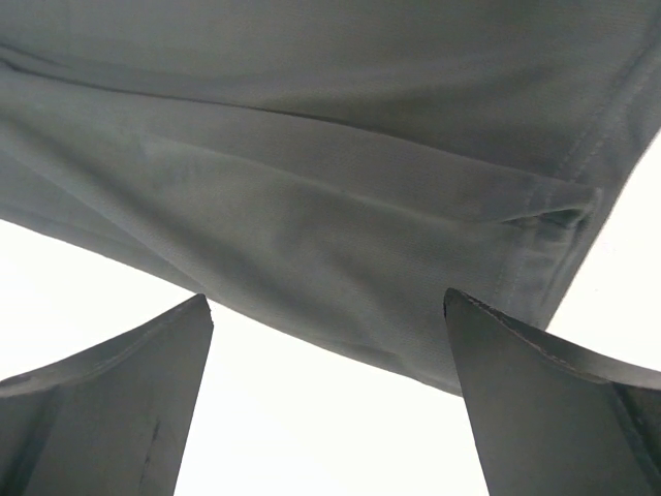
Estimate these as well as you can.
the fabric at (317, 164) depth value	19cm
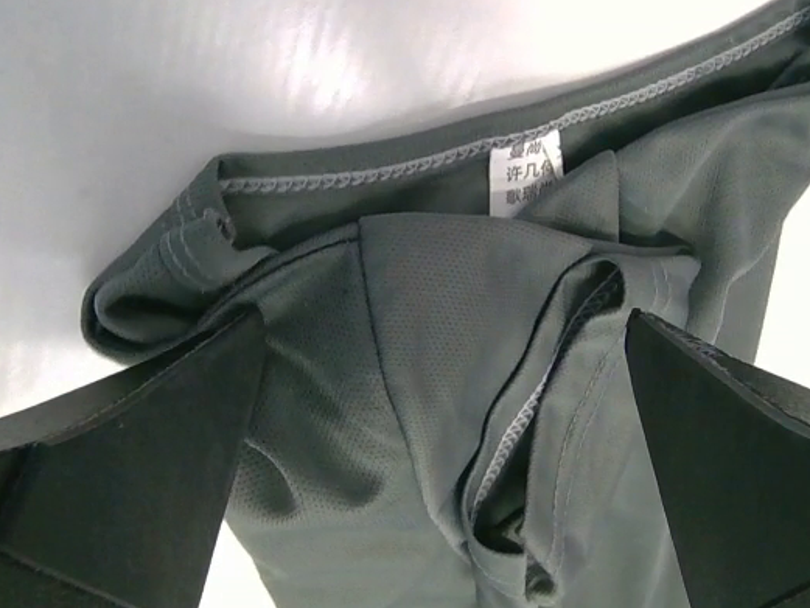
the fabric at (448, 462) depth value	15cm
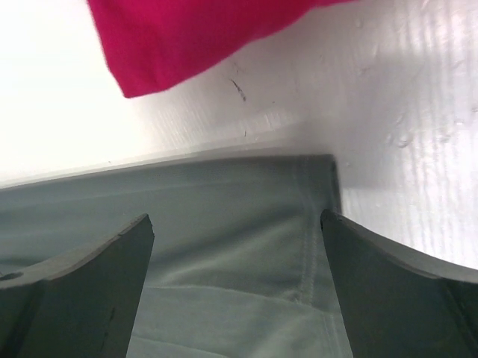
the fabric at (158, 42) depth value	13cm
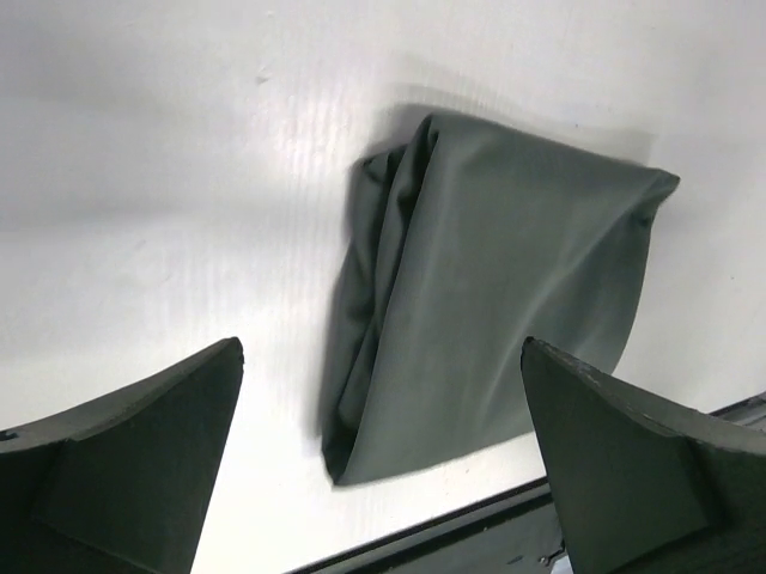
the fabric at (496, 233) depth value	25cm
